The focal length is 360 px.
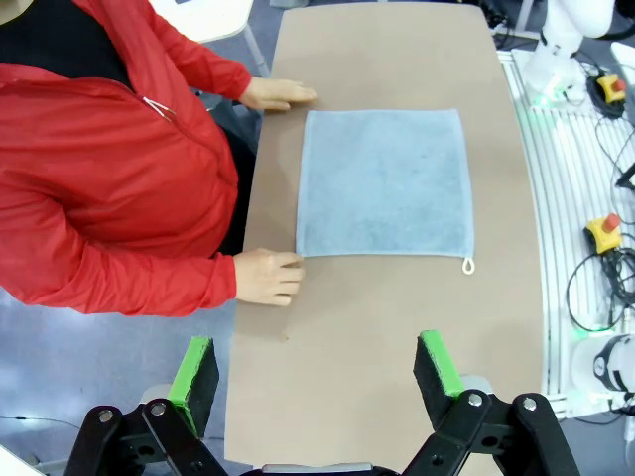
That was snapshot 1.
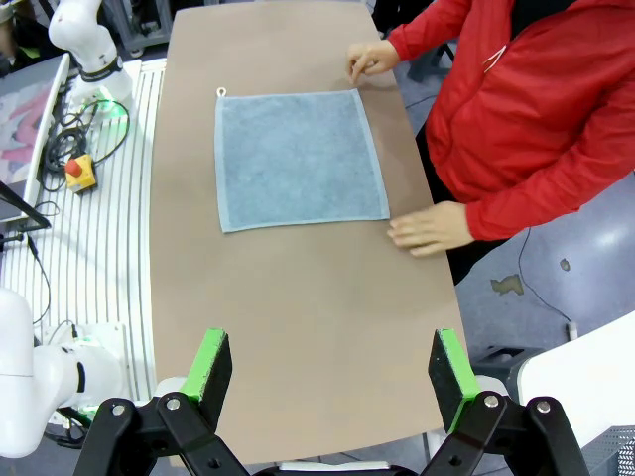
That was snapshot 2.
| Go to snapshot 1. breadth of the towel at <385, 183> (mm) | 358 |
